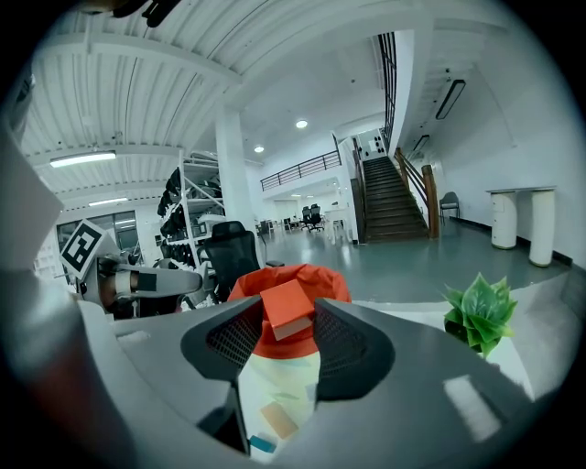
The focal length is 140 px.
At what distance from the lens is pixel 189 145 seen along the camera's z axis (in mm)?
2019

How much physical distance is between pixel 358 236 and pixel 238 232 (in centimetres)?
213.0

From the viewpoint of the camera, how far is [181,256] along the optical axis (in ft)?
4.459

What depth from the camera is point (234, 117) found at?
1.466 meters

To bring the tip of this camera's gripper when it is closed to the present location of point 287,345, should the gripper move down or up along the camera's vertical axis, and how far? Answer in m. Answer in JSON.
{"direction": "down", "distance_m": 0.060}

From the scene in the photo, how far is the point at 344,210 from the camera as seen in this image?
2.710 meters

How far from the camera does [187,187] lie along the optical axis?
4.460ft

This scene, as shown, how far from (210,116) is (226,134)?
72.4 centimetres

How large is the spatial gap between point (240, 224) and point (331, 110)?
5.237m

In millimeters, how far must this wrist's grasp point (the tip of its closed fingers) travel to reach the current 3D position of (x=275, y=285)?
174

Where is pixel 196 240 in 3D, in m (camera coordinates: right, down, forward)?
(-0.985, 0.104, 1.270)

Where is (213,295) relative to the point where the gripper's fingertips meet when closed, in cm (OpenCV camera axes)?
(-56.6, 42.7, 78.3)

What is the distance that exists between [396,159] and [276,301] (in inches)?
188.17

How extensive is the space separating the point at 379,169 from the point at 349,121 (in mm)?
2306

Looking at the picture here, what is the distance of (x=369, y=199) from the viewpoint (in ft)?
10.404

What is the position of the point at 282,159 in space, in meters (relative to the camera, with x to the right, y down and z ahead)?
(-0.423, -3.332, 6.108)

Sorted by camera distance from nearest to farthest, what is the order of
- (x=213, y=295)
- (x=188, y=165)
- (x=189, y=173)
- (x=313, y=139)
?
1. (x=213, y=295)
2. (x=188, y=165)
3. (x=189, y=173)
4. (x=313, y=139)

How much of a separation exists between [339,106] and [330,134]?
138.0 centimetres

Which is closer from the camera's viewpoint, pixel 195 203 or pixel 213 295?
pixel 213 295

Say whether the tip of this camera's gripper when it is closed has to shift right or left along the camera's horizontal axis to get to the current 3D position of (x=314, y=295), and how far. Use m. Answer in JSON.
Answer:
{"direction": "right", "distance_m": 0.053}

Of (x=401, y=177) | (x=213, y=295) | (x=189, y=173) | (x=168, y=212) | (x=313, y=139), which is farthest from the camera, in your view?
(x=313, y=139)

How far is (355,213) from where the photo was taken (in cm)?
243.9

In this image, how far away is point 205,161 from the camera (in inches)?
55.73

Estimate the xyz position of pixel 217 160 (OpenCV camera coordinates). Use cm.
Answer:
(-93.4, -88.1, 152.1)

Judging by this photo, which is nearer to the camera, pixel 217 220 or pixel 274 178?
pixel 217 220

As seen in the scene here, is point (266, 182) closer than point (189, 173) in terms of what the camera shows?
No

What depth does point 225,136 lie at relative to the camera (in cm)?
137.3
